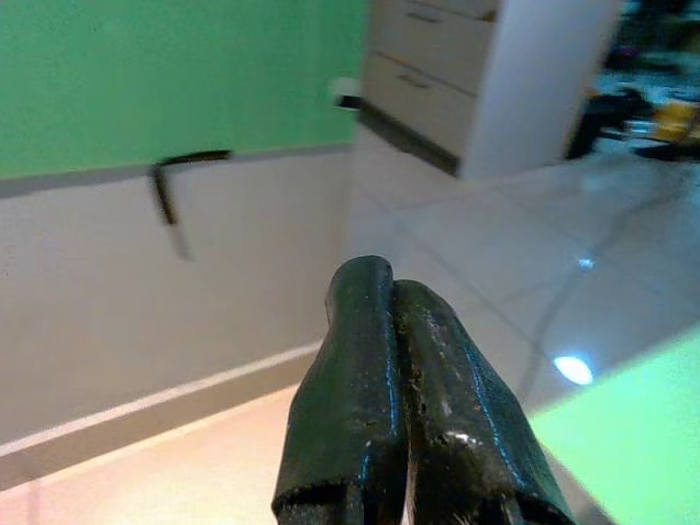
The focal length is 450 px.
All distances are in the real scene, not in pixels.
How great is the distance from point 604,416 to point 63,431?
2.716 ft

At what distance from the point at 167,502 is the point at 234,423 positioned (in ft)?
0.59

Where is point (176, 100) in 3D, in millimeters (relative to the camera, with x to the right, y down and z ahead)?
(-217, -203, 555)

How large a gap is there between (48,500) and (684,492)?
3.148ft

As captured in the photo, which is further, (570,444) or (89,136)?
(89,136)

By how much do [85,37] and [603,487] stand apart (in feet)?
2.06

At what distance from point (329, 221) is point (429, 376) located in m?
0.75

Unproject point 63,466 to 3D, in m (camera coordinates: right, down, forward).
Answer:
(-0.520, 0.370, 0.813)

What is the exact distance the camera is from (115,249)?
0.63 meters

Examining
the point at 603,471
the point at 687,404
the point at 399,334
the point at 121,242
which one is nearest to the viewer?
the point at 399,334

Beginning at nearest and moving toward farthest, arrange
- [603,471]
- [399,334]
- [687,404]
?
1. [399,334]
2. [603,471]
3. [687,404]

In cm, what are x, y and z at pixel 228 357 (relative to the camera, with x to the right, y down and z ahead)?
(-23.4, 18.2, 85.8)

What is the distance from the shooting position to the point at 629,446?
13.19 inches

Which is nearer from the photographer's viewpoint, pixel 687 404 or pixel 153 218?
pixel 687 404

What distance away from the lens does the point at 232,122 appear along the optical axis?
1.987 feet

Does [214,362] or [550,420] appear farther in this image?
[214,362]

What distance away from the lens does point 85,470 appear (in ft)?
2.77

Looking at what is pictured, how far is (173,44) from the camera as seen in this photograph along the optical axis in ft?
1.70

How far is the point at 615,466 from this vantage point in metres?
0.32

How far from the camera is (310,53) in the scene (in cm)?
60.1

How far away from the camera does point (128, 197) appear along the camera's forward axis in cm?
59.8

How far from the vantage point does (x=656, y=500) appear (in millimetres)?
304

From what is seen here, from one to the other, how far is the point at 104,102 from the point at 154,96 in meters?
0.06
